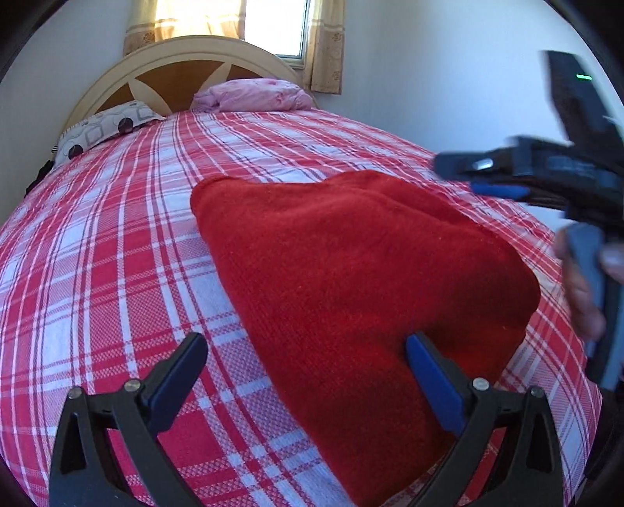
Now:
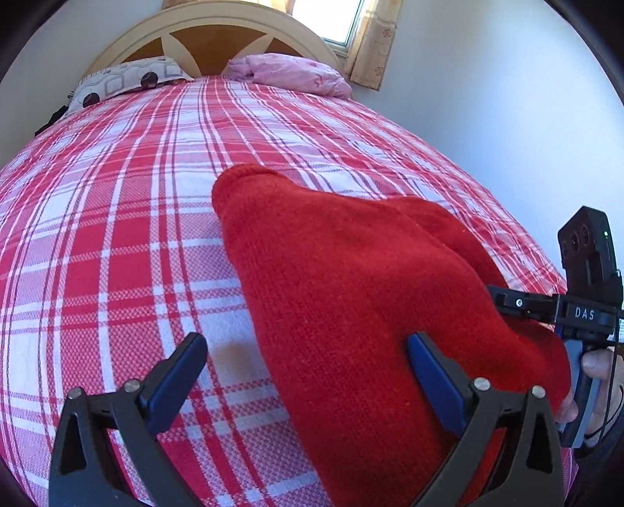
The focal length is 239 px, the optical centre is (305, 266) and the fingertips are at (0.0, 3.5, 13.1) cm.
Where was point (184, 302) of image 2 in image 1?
[178, 273]
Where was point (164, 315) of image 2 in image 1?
[165, 283]
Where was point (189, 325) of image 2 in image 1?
[184, 289]
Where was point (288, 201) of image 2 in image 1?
[234, 194]
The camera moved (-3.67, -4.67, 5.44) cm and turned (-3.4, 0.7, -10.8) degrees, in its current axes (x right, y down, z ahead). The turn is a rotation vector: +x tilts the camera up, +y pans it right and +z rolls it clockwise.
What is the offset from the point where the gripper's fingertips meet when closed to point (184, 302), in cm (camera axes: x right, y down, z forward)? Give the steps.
Same point in image 1: (178, 273)
Lens distortion: too large to triangulate
Depth ≈ 12.4 cm
Right of the camera ≈ -6.9 cm
Down from the camera ≈ 2.1 cm
Offset = (right, down, depth) - fingertips = (-6.9, 2.1, 12.4) - (0.0, 3.5, 13.1) = (-6.9, -1.4, -0.7) cm
Would the fingertips close on that exact spot? no
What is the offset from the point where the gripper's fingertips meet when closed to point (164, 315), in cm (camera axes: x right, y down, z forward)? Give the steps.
Same point in image 1: (165, 283)
Lens distortion: too large to triangulate
Depth ≈ 11.5 cm
Right of the camera ≈ -7.9 cm
Down from the camera ≈ 2.8 cm
Offset = (right, down, depth) - fingertips = (-7.9, 2.8, 11.5) - (0.0, 3.5, 13.1) = (-7.9, -0.7, -1.6) cm
Would the fingertips close on that exact spot? no
